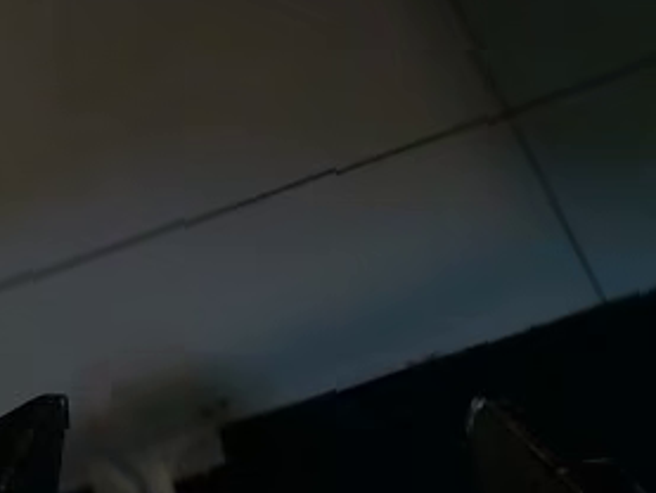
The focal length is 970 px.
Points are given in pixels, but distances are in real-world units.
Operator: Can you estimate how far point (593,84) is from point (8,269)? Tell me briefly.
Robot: Roughly 21 in in a straight line.
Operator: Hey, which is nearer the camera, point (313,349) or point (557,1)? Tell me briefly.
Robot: Closer: point (313,349)
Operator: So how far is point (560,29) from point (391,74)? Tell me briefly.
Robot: 6 in or so.
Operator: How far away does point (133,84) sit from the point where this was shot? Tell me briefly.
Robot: Roughly 34 in from the viewpoint.
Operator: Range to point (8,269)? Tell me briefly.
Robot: Roughly 32 in from the viewpoint.
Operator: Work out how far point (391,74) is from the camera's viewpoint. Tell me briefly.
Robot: Its depth is about 35 in.
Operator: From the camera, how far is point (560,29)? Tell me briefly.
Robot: Its depth is about 35 in.
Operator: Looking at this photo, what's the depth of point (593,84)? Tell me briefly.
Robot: Maybe 35 in.
